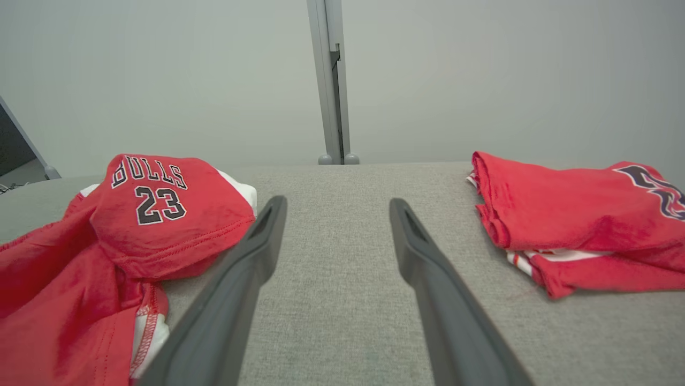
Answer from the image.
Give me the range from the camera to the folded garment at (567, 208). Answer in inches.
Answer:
8.6
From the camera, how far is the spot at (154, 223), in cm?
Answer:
19.6
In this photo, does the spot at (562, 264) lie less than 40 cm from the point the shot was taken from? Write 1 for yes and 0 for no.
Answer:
1
